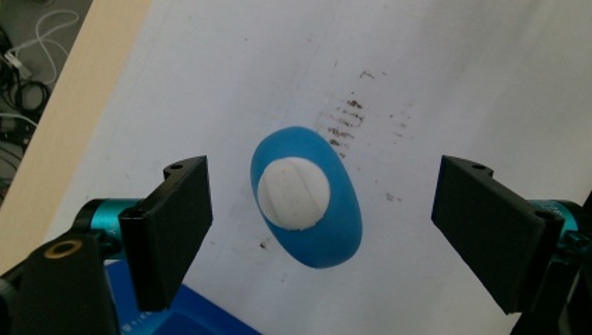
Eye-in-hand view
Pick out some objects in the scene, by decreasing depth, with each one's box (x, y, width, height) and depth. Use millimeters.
white cable: [8, 10, 72, 75], 1225 mm
blue and white eraser: [251, 127, 112, 141], 131 mm

